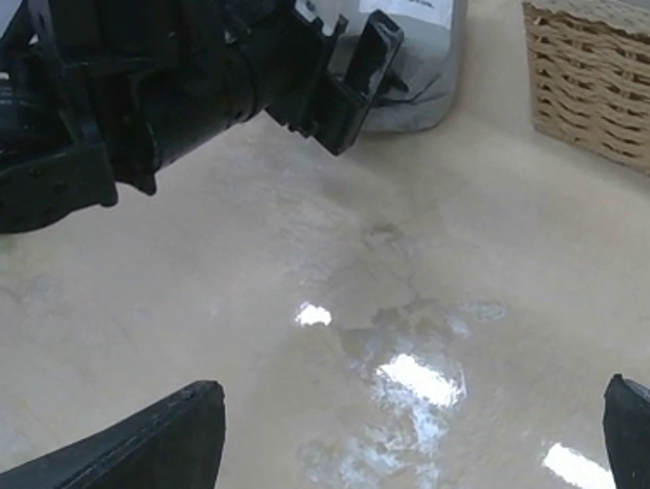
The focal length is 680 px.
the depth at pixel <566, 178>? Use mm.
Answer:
471 millimetres
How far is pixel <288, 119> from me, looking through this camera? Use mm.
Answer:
435 millimetres
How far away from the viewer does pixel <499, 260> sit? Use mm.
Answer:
460 millimetres
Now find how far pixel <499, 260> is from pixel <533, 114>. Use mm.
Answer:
113 millimetres
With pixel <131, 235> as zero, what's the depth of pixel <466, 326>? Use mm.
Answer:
-127 millimetres
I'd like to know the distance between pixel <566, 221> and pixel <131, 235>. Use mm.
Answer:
343 millimetres
